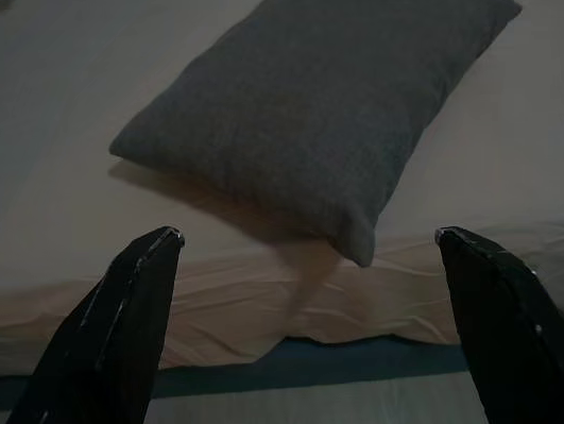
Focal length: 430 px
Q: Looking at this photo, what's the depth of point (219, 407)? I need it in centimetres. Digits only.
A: 75.0
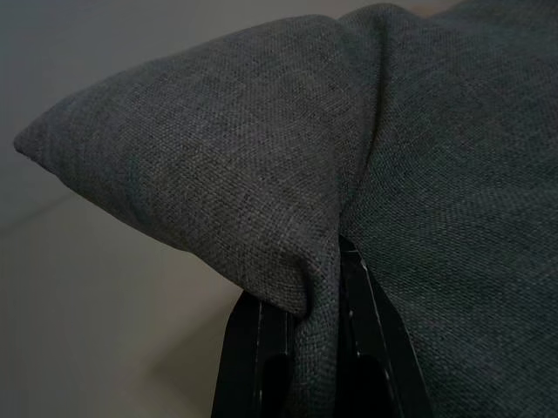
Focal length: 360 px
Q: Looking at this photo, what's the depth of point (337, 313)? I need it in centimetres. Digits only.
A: 6.8
